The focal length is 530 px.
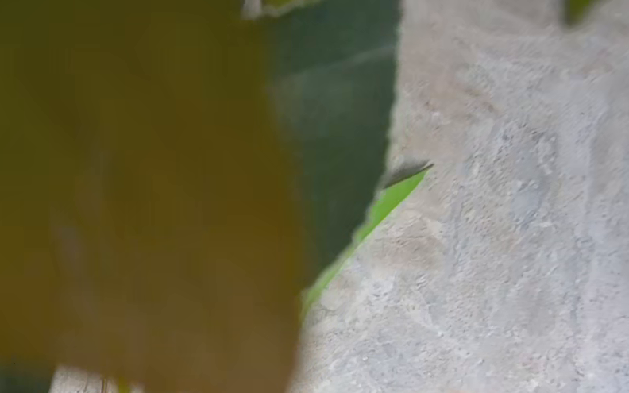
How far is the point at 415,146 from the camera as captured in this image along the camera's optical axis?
0.353m

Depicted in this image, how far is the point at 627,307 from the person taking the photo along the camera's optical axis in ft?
1.157

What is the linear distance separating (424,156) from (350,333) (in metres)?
0.108

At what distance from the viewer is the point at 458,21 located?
14.47 inches

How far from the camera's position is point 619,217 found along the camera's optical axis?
36.0cm

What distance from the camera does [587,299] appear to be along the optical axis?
13.79 inches

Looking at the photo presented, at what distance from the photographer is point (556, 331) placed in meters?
0.346

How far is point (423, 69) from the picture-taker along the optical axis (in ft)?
1.183

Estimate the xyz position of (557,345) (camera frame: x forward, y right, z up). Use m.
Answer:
(0.344, 0.128, -0.080)

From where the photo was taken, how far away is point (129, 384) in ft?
0.300

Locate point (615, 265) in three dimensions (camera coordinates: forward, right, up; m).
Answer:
(0.355, 0.157, -0.038)

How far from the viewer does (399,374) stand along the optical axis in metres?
0.330

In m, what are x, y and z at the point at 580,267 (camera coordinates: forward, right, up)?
(0.353, 0.140, -0.039)
